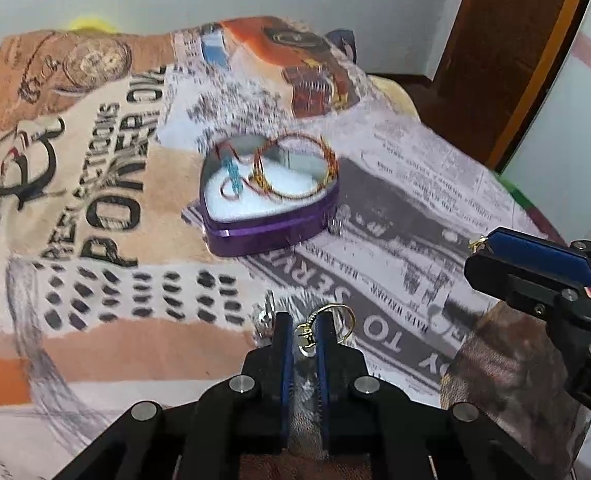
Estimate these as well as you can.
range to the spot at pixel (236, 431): 6.6 centimetres
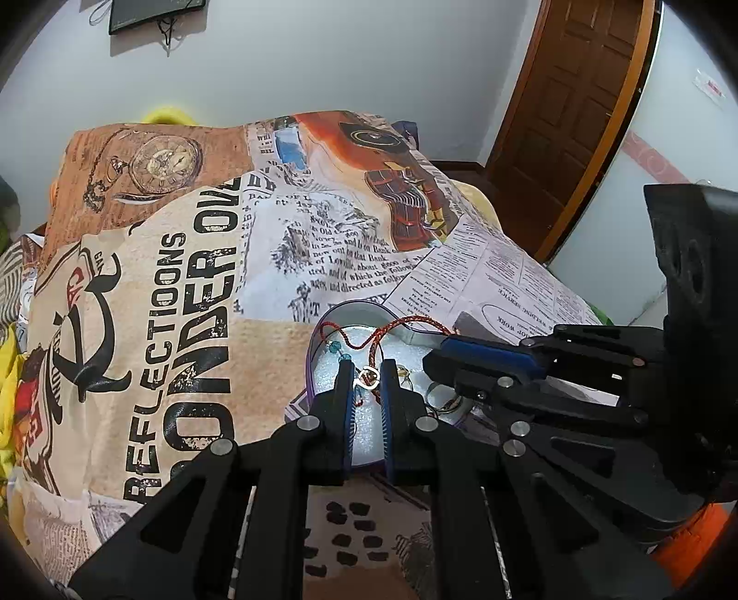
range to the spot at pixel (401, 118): 137.5 centimetres
